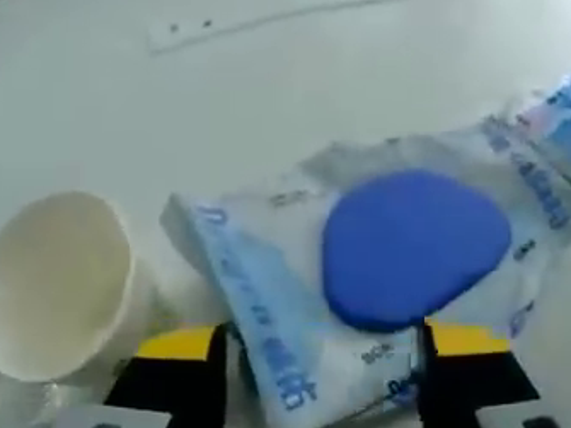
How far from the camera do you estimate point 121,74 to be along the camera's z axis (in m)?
0.284

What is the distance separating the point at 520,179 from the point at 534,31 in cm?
27.8

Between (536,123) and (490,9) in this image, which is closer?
(536,123)

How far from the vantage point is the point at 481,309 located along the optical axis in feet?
0.515

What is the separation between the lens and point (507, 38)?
30.1 cm

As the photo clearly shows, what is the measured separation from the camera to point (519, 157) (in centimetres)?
18.8

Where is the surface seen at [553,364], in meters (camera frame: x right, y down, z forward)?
(0.136, 0.084, 0.139)

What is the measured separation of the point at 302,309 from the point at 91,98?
25.1 centimetres

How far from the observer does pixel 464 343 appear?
9.9cm

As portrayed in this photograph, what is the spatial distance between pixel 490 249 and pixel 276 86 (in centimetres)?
18.7

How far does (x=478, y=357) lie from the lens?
0.300ft

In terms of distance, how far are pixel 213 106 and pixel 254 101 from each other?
30 millimetres

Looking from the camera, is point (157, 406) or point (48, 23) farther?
point (48, 23)

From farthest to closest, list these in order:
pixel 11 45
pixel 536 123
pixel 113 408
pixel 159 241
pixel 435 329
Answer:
pixel 11 45
pixel 536 123
pixel 159 241
pixel 435 329
pixel 113 408

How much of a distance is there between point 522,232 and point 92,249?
209 millimetres

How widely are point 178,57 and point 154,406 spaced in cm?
29.4

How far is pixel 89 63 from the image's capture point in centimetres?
30.1

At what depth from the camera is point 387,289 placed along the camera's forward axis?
16.0cm

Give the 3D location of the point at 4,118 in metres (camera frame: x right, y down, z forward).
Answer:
(-0.281, -0.083, 0.269)

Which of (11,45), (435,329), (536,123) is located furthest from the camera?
(11,45)

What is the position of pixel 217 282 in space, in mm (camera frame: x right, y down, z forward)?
(-29, 29, 149)

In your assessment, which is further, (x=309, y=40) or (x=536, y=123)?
(x=309, y=40)

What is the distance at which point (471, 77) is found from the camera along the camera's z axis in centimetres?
26.2
